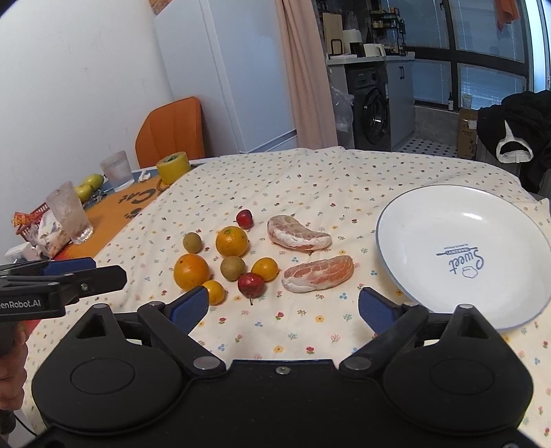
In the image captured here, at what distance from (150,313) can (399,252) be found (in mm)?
229

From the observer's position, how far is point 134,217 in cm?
43.5

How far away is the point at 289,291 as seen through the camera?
247 millimetres

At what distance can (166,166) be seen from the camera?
539 mm

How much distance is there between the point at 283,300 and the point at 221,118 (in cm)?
98.4

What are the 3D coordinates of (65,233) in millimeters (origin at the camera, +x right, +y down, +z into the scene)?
(-503, 13, 435)

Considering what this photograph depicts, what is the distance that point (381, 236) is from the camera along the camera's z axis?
23.2cm

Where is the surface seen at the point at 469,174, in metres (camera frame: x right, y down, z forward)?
(0.320, -0.092, 0.350)

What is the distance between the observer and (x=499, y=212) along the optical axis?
228 millimetres

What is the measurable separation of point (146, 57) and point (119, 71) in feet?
0.552

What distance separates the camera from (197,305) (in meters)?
0.116

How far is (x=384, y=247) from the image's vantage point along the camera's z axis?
0.223 metres

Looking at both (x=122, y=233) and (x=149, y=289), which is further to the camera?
(x=122, y=233)

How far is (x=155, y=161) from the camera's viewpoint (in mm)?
1183

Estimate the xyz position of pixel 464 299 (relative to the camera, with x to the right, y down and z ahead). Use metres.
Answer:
(0.166, 0.066, 0.187)

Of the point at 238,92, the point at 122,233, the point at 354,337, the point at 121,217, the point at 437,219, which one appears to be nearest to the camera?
the point at 354,337

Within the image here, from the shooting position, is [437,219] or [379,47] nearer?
[437,219]

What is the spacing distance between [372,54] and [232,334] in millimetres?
2010

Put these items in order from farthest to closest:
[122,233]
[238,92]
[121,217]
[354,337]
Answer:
[238,92]
[121,217]
[122,233]
[354,337]

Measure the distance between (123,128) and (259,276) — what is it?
50.61 inches

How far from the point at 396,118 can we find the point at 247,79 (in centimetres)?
157.0

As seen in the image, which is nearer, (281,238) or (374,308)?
(374,308)

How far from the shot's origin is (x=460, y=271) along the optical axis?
0.693 feet
